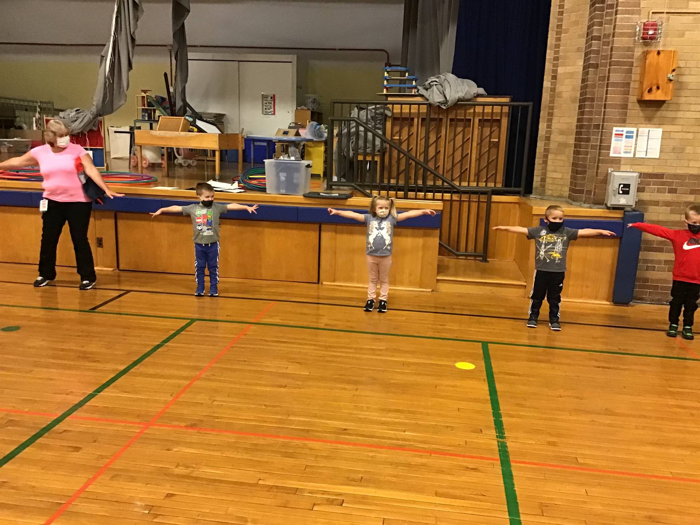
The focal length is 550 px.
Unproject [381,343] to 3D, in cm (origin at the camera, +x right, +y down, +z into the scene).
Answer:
(24, 63, 428)

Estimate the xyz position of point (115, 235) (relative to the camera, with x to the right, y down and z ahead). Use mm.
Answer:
(-2528, -288, 5953)

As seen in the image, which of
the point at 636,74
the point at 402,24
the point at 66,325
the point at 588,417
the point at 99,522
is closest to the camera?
the point at 99,522

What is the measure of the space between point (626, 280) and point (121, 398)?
15.0 ft

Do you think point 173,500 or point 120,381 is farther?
point 120,381

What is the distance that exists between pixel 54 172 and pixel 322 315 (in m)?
2.73

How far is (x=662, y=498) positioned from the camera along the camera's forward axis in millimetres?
2502

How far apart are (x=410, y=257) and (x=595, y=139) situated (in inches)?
83.9

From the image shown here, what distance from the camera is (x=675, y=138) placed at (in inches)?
206

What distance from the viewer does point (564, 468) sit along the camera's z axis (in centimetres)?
271

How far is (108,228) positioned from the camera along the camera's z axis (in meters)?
5.93

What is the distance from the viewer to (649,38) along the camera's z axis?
5035mm

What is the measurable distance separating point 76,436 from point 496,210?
510 centimetres

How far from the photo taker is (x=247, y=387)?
3461 millimetres

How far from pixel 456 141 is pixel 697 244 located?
304 centimetres

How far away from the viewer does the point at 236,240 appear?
229 inches

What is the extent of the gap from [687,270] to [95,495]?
176 inches

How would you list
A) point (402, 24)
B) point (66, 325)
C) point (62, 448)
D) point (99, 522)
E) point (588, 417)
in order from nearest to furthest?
point (99, 522) < point (62, 448) < point (588, 417) < point (66, 325) < point (402, 24)

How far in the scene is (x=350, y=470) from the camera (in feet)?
8.61

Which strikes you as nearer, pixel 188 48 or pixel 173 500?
pixel 173 500

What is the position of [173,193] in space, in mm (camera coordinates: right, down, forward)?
(-1833, -718, 5754)

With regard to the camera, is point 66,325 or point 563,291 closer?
point 66,325

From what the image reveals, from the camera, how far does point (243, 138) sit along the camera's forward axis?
936cm
